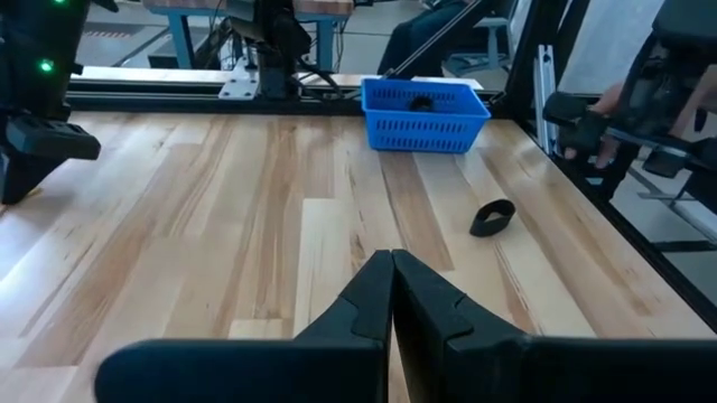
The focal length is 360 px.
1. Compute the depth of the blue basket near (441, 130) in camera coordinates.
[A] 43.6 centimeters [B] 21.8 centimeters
A
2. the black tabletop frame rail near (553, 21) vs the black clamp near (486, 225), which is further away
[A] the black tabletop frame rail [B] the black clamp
A
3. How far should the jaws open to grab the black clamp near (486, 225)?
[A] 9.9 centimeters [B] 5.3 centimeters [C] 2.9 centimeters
C
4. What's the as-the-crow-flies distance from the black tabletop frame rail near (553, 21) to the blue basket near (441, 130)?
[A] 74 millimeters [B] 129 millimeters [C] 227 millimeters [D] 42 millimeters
C
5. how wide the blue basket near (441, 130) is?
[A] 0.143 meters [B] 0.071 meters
A
